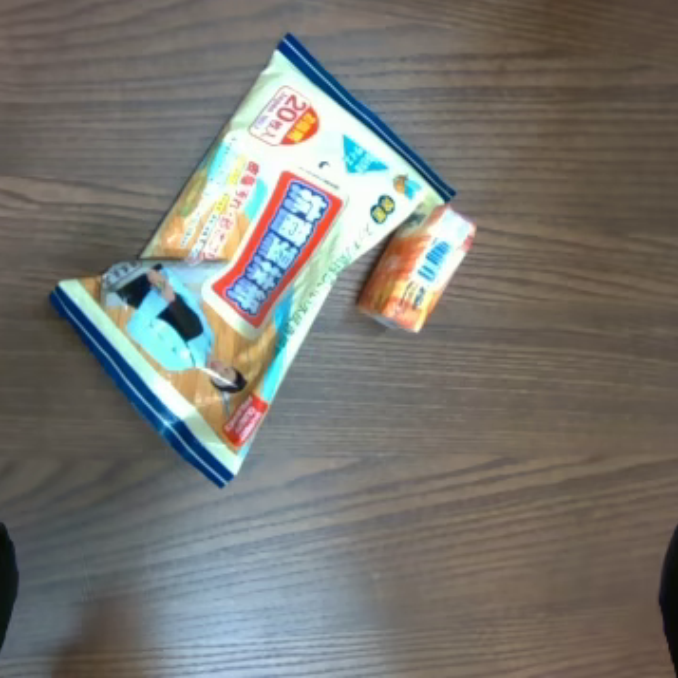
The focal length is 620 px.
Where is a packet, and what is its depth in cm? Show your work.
Position in the image: (192, 318)
Edge pixels: (130, 398), (382, 122)
Span in pixels = √((382 - 130)² + (398 - 122)²) = 374 px
True span ≈ 21.8 cm
Depth = focal length × true span / span in pixels = 620 × 21.8 / 374 = 36.1 cm
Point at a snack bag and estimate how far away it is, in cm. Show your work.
Position in the image: (432, 242)
Edge pixels: (383, 321), (451, 209)
Span in pixels = √((451 - 383)² + (321 - 209)²) = 131 px
True span ≈ 7.7 cm
Depth = focal length × true span / span in pixels = 620 × 7.7 / 131 = 36.4 cm
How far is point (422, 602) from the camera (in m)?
0.43
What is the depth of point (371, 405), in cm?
40.6
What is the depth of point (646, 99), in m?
0.44
